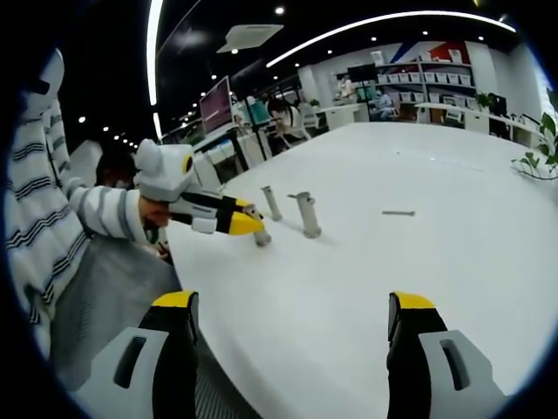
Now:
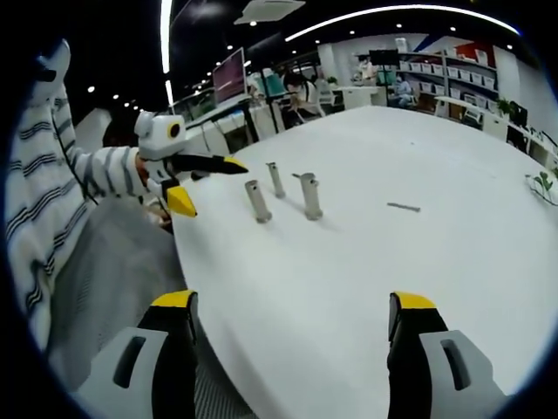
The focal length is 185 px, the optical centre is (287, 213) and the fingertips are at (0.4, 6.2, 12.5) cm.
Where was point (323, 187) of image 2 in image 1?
[318, 205]
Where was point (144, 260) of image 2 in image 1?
[144, 289]
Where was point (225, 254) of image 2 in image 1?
[228, 278]
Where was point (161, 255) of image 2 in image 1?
[162, 284]
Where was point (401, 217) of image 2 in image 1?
[396, 224]
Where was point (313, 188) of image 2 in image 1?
[310, 207]
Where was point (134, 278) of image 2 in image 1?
[134, 308]
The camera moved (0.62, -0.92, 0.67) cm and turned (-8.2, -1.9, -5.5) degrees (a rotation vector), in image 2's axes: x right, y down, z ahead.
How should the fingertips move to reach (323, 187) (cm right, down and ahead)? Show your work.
In image 1: (318, 205)
Lens distortion: small
With the camera's turn undone = (318, 205) rotated by (8.2, 1.9, 5.5) degrees = (327, 181)
Shift in y = 181 - 187 = -6 px, too small to triangulate
Estimated depth: about 32.0 cm
Right of the camera = (x - centre x) * depth / focal length = (323 - 287) * 32.0 / 185 = 6.2 cm
Down from the camera = (y - centre y) * depth / focal length = (187 - 213) * 32.0 / 185 = -4.5 cm
From the fingertips = (right, down, depth) - fingertips = (6.2, -4.5, 32.0) - (0.4, 6.2, 12.5) = (5.8, -10.7, 19.5) cm
Would closing now pinch that exact spot? no
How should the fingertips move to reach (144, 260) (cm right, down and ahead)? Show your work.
In image 1: (144, 289)
Lens distortion: too large to triangulate
Estimated depth: about 21.7 cm
Right of the camera: about -22.4 cm
Down from the camera: about 7.4 cm
From the fingertips = (right, down, depth) - fingertips = (-22.4, 7.4, 21.7) - (0.4, 6.2, 12.5) = (-22.8, 1.2, 9.2) cm
Would closing now pinch that exact spot? no
